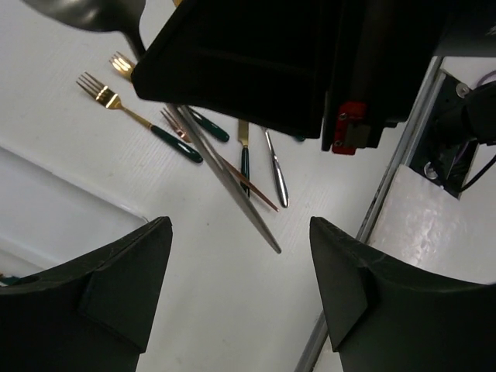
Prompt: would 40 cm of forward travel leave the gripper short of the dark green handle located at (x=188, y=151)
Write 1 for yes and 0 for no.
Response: 0

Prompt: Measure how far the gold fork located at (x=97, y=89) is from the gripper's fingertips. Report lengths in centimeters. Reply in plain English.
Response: About 36.3 cm straight-line.

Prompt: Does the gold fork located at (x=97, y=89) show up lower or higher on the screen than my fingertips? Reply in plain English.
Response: In the 2D image, the gold fork located at (x=97, y=89) appears higher than the fingertips.

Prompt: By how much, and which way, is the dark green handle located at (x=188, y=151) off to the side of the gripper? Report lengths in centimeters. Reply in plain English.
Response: I'd say 8.0 cm to the left.

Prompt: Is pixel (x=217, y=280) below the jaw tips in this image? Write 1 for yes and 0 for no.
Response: 1.

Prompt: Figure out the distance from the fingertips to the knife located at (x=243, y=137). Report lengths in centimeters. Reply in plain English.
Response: My estimate: 31.6 cm.

